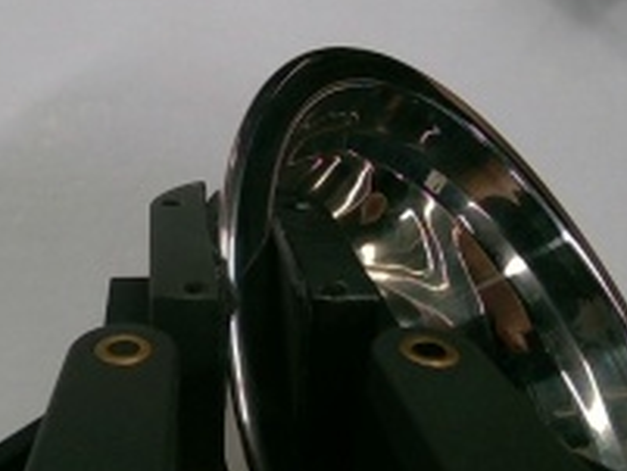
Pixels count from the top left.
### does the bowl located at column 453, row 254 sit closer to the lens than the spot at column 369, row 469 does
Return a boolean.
False

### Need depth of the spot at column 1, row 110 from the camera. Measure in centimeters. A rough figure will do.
Approximately 17cm.

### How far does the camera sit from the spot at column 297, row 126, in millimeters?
Approximately 136mm.

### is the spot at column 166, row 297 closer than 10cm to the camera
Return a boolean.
True

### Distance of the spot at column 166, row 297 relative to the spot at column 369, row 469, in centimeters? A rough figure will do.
Approximately 3cm.

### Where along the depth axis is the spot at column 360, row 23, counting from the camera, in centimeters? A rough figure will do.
Approximately 25cm.

